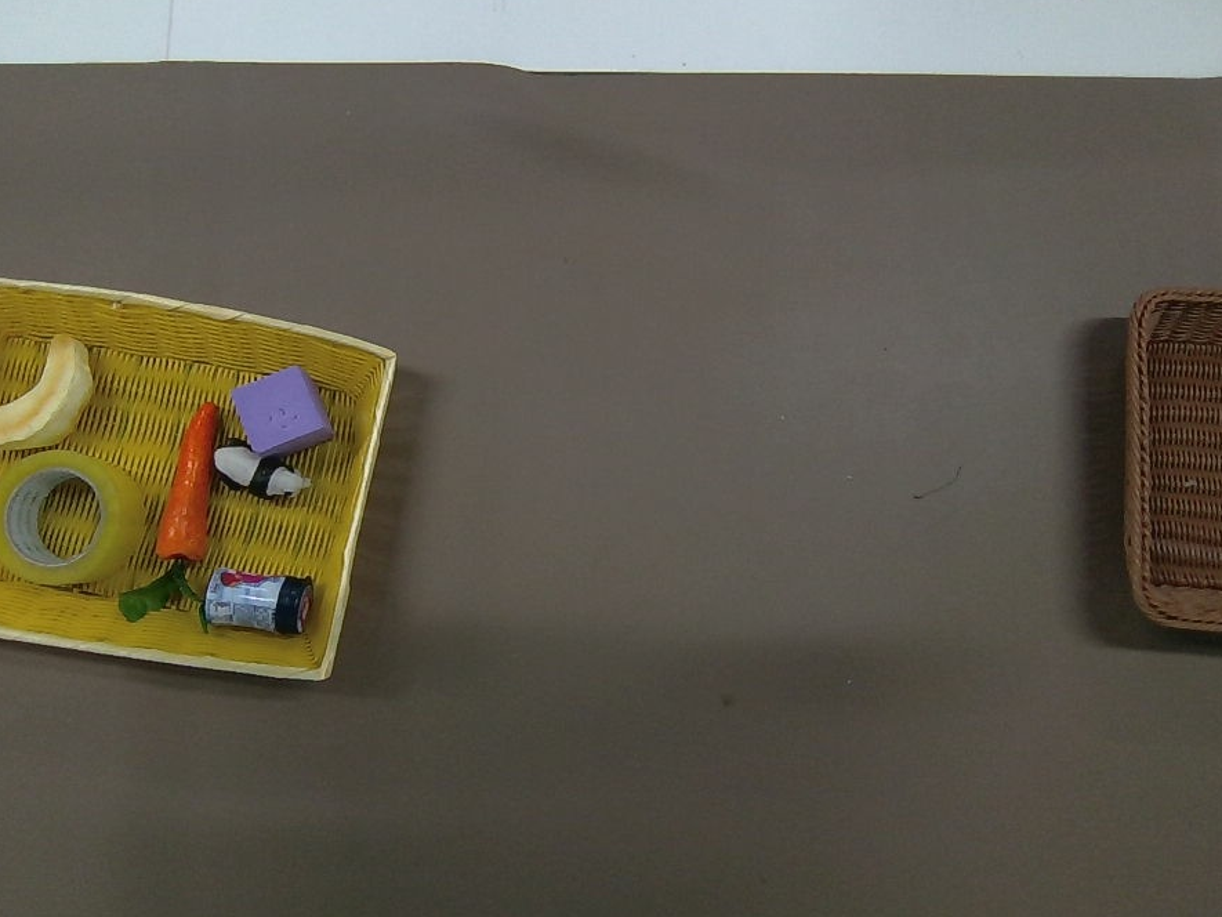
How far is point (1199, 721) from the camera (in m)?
0.851
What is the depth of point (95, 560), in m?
0.806
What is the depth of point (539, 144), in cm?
90.9
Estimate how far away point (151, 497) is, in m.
0.852
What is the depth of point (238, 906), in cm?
81.8
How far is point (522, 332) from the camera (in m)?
0.894
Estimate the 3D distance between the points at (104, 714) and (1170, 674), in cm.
95.0
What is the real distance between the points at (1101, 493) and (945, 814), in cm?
32.8
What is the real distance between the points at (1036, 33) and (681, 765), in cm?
79.3
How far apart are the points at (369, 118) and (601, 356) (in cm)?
32.8
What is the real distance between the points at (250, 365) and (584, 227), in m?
0.339
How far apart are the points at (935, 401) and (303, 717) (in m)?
0.650
